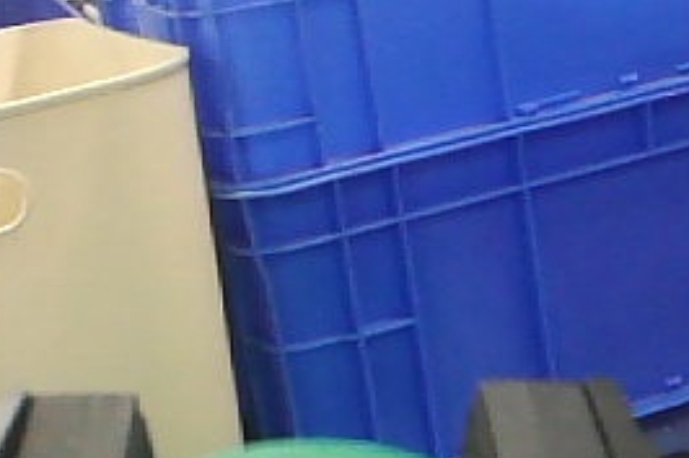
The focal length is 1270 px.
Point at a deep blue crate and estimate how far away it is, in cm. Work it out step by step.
Pixel: (685, 241)
Endpoints: (589, 107), (660, 407)
Size in pixels = √((660 − 589)² + (407 − 107)²) = 308 px
Real size ≈ 15.8 cm
Depth = focal length × real size ÷ size in pixels = 1270 × 15.8 ÷ 308 = 65.1 cm
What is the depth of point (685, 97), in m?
0.61
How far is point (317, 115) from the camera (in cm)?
56.2
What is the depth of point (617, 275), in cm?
62.1
